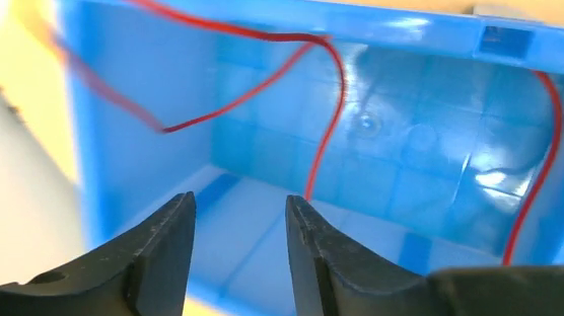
Tell me if the small blue bin located at (x=382, y=16) is further right than the fingers. True or false?
=> True.
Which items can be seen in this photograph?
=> A blue container, red cord-like strands, two black gripper fingers and part of a yellowish surface are visible.
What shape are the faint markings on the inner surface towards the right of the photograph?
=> The faint markings are small and round.
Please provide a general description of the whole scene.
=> The camera looks down into an open blue container, with two black gripper fingers at the bottom of the view. Thin red cord-like strands extend across and into the container. The left side of the image is blurred, and a yellowish surface is partly visible around the container.
